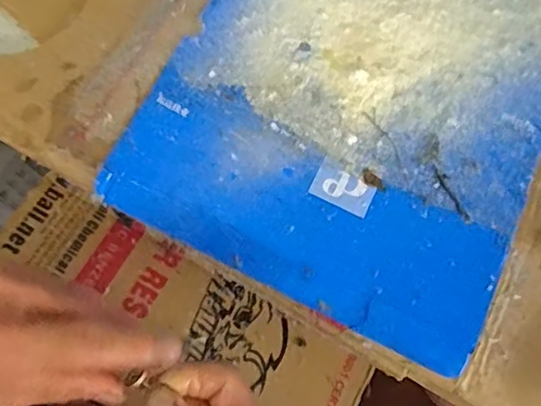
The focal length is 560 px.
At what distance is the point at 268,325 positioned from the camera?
1.684 ft

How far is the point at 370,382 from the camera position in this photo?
20.12 inches

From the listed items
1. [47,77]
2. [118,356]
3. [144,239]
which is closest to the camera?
[118,356]

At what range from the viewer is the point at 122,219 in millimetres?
532

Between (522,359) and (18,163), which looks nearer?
(522,359)

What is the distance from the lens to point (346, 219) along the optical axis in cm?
42.9

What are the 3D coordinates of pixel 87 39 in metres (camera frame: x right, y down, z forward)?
(-0.153, -0.137, 0.461)

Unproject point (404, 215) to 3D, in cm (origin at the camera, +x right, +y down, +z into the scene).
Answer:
(10.1, 0.9, 43.0)

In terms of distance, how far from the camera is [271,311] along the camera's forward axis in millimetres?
518

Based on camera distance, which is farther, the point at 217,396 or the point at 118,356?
the point at 217,396

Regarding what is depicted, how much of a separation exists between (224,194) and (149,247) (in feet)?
0.423

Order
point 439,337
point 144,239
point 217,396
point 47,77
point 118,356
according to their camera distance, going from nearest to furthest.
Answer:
point 118,356 → point 217,396 → point 439,337 → point 47,77 → point 144,239

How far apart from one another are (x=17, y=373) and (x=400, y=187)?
291mm

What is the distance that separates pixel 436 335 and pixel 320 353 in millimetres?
129

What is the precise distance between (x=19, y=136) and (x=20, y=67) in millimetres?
62

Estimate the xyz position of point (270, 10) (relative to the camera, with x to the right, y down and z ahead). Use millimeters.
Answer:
(0, -164, 468)

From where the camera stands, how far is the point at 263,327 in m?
0.513

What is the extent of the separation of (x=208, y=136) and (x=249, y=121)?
0.117ft

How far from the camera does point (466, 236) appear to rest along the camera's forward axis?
424mm

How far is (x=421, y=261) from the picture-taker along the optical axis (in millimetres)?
421

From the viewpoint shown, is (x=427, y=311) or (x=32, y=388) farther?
(x=427, y=311)

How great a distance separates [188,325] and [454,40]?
0.334 m

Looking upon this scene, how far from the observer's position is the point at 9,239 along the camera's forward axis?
20.16 inches
